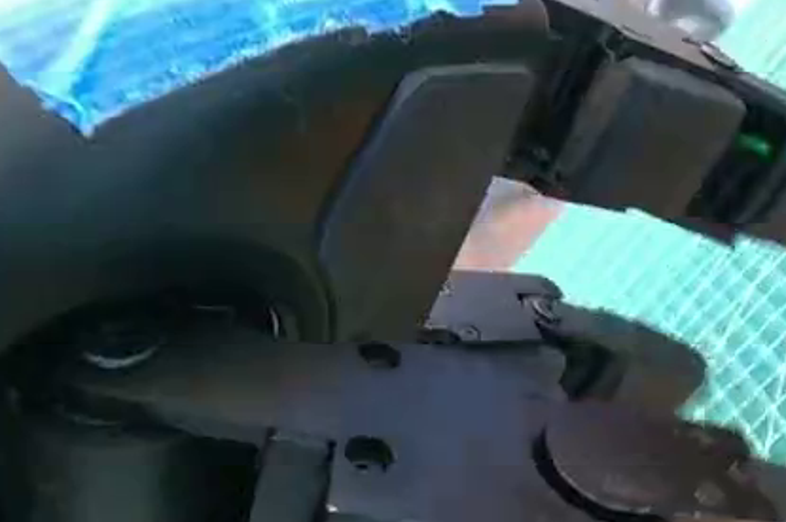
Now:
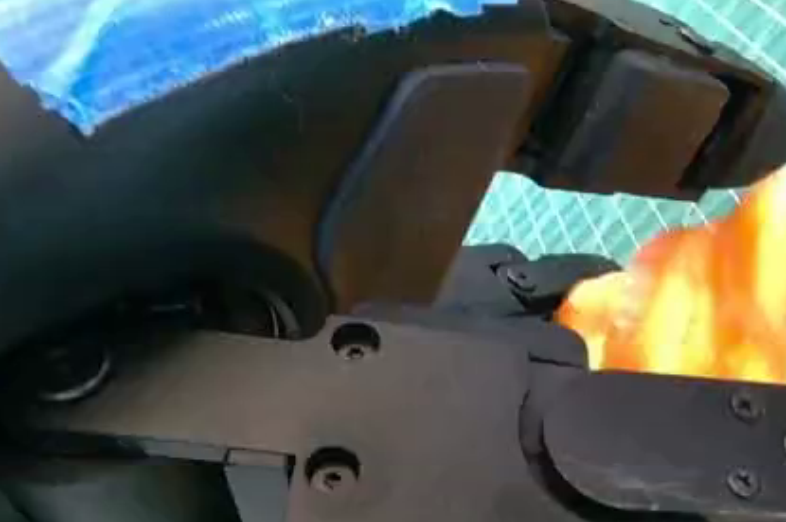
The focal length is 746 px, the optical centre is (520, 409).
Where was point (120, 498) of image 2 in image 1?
on the gripper
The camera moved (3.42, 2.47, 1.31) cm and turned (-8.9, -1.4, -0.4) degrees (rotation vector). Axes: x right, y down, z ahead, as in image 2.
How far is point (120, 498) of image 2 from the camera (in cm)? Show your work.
In image 1: it moves with the camera, so can't triangulate
Estimated depth ≈ 6.0 cm
